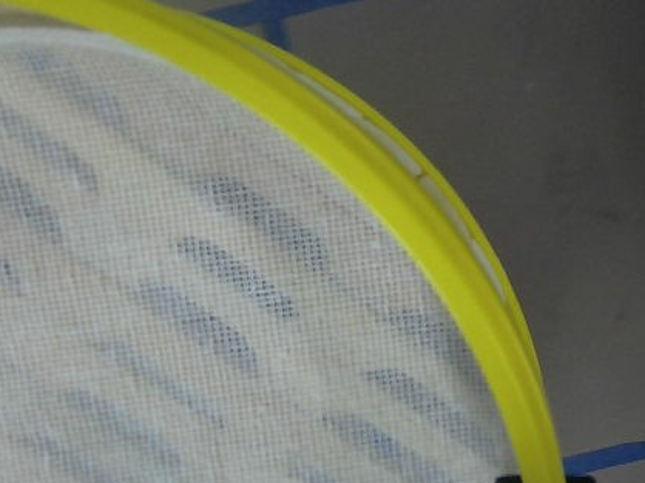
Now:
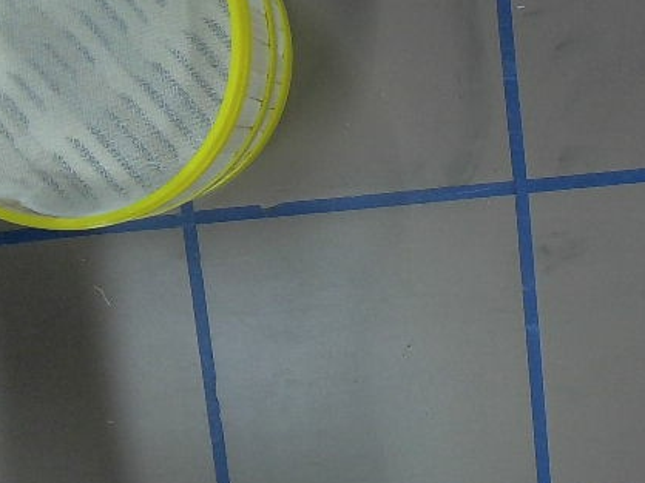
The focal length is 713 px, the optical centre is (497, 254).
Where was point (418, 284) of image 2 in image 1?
out of view
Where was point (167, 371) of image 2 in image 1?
out of view
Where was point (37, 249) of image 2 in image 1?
out of view
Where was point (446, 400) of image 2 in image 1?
out of view
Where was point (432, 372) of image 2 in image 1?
out of view
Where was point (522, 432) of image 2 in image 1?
out of view
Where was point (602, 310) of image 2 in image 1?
out of view
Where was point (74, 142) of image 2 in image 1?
out of view
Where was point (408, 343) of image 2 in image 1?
out of view
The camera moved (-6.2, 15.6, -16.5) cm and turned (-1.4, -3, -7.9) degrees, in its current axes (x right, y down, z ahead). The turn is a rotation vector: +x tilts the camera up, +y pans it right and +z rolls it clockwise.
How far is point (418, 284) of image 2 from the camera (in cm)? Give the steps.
Same point in image 1: out of view, so can't triangulate
Estimated depth ≈ 52.3 cm
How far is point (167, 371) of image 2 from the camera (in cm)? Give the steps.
Same point in image 1: out of view, so can't triangulate
Estimated depth ≈ 53.5 cm
